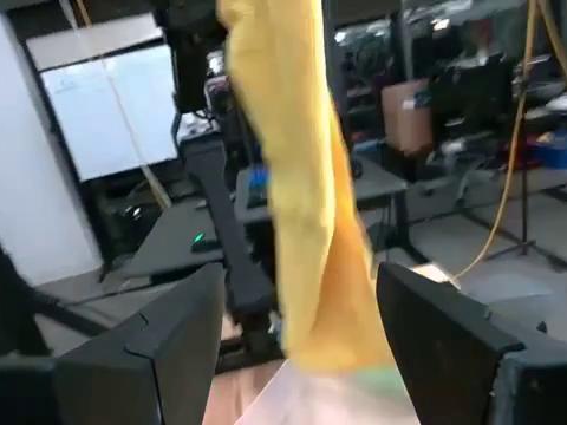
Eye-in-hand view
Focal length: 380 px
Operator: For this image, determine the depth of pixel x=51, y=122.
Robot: 3.11 m
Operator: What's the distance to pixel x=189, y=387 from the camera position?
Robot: 0.07 m
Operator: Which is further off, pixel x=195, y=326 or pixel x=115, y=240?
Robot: Pixel x=115, y=240
